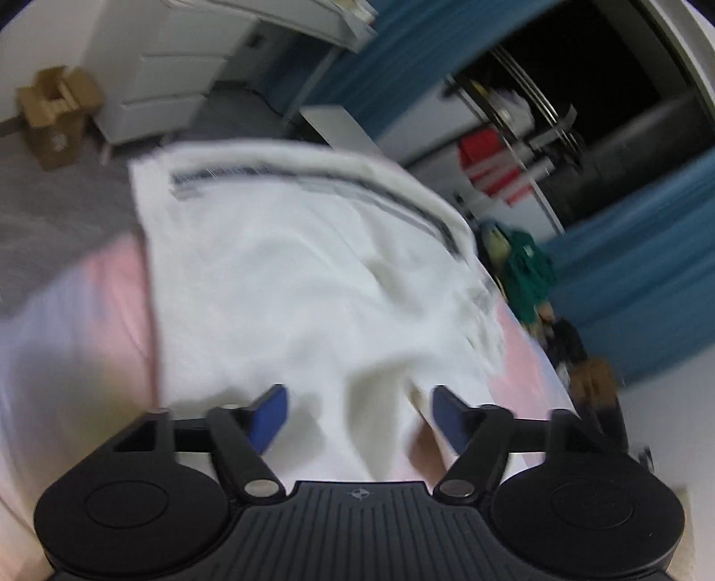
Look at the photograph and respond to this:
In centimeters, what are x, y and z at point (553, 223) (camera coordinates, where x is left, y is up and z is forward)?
(-109.3, 48.6, 161.6)

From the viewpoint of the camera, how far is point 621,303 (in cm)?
155.8

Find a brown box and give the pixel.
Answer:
[53,117]

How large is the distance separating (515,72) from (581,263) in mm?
1192

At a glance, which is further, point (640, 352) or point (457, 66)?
point (640, 352)

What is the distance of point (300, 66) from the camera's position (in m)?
1.518

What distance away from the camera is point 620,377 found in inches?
68.11

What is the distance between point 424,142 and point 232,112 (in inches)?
41.58

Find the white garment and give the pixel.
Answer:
[291, 291]

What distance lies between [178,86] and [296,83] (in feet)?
3.414

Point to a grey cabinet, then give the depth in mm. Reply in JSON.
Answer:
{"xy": [169, 80], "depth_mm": 692}

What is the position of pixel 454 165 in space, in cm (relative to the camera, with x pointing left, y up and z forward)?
(-48.2, 75.0, 156.8)

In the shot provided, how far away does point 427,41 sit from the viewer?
4.197 feet

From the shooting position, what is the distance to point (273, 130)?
4.973 ft

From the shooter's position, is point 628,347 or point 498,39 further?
point 628,347

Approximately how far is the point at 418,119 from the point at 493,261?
902mm

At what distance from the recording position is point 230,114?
4.363 feet

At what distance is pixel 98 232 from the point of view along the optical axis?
690mm

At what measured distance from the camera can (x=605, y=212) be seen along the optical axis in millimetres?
1424

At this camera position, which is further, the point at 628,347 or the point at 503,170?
the point at 628,347
